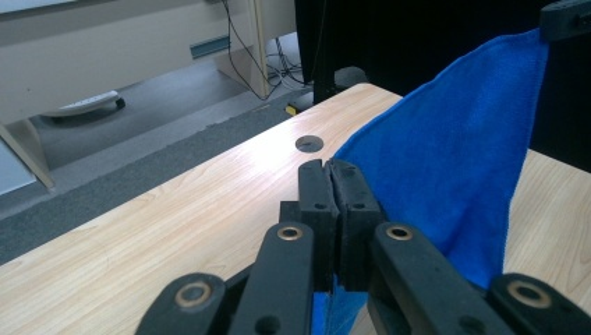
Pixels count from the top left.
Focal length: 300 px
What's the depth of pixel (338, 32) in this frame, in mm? About 1507 millimetres.
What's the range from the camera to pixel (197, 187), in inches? About 18.1 inches.
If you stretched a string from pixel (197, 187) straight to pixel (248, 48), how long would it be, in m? About 1.394 metres.
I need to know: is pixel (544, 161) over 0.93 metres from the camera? No.
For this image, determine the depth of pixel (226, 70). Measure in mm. About 2036 millimetres.
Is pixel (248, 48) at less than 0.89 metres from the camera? No.
